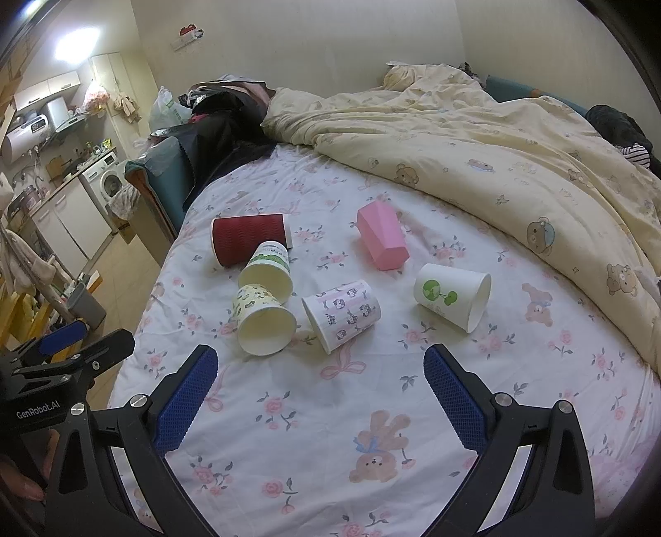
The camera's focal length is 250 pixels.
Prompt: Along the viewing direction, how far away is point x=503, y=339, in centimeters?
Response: about 23.4 cm

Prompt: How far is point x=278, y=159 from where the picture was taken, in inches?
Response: about 30.0 in

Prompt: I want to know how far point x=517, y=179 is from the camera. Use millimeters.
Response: about 324 mm

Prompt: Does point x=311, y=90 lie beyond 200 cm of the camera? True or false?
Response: false

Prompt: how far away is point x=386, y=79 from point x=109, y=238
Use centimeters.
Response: about 284.5 cm

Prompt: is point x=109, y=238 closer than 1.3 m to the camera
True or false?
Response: false

